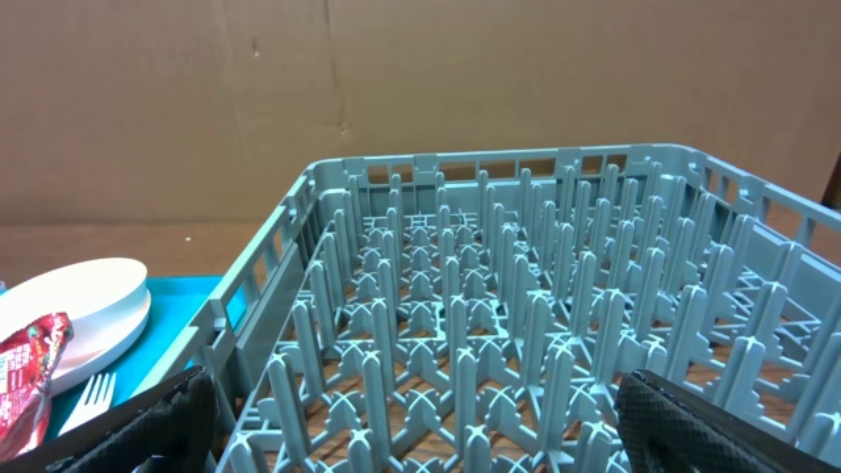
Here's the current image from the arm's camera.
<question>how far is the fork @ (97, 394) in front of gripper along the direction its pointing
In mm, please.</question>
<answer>173 millimetres</answer>
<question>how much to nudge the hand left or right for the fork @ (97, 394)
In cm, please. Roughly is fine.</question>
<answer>Left by 25 centimetres</answer>
